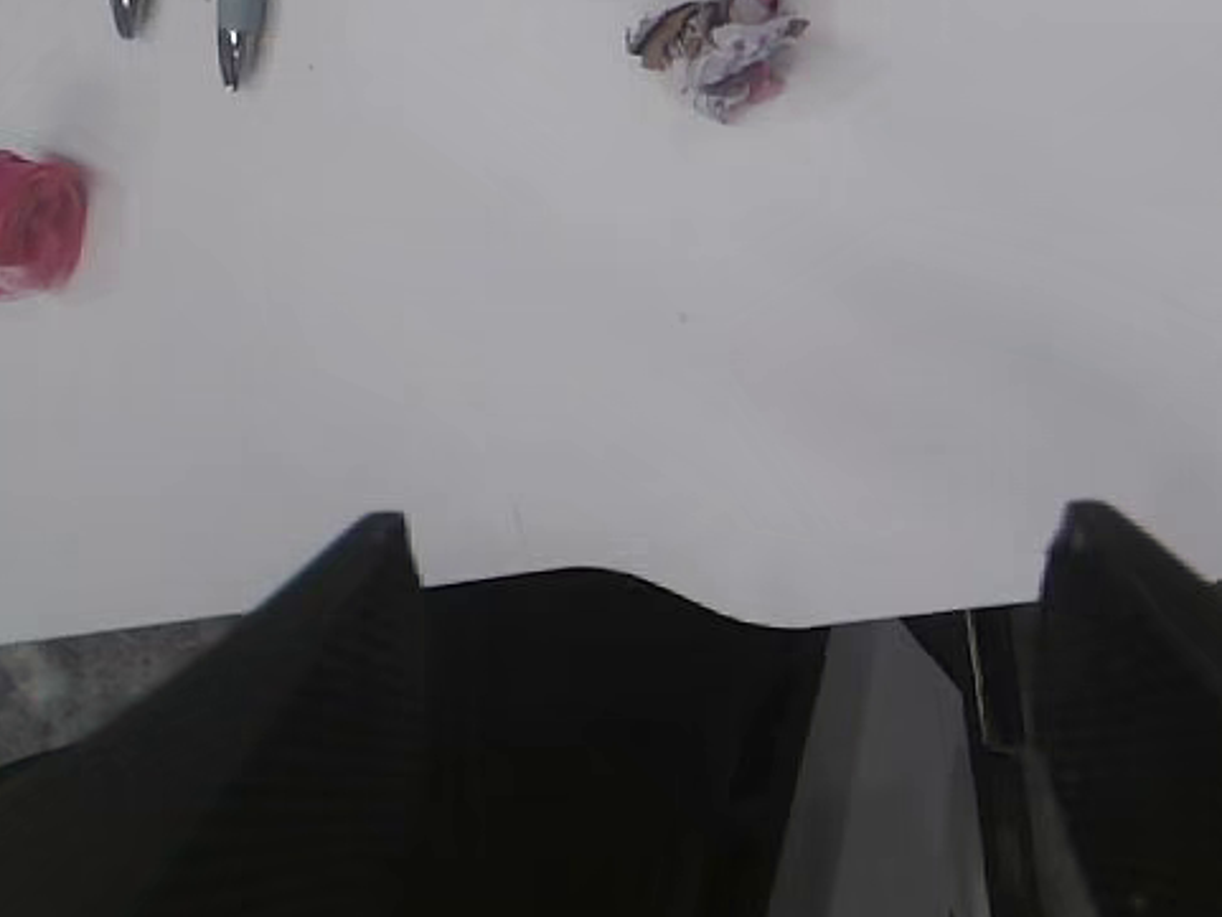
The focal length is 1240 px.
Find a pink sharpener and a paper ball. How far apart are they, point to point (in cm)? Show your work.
Pink sharpener: at (6, 219), depth: about 33.5 cm
Paper ball: at (722, 26), depth: about 27.5 cm
Offset across the image: about 19.5 cm
Depth offset = 33.5 - 27.5 = 6.0 cm
Straight-line distance = sqrt(offset across the image^2 + depth offset^2) = sqrt(19.5^2 + 6.0^2) = 20.4 cm
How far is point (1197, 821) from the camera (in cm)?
8.5
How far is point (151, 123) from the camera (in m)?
0.355
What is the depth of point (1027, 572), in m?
0.323
